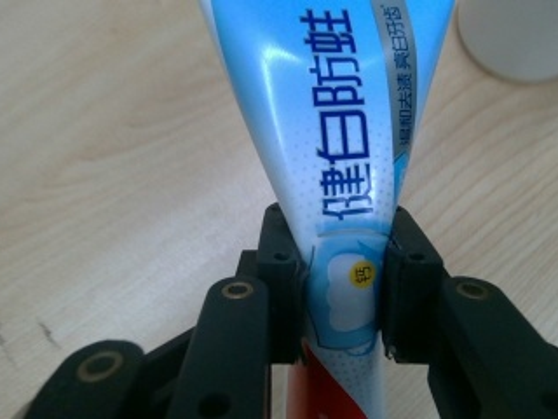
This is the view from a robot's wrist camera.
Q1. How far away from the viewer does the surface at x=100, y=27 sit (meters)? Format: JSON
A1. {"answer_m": 0.216}

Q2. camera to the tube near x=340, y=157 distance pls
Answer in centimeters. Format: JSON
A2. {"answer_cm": 7.8}

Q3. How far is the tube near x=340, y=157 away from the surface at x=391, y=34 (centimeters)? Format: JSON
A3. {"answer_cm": 2.7}

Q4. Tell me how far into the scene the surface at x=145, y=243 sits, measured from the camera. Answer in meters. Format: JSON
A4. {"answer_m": 0.196}

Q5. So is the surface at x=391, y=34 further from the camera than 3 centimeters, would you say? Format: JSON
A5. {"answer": true}

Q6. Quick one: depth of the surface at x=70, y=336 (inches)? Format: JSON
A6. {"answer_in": 7.5}

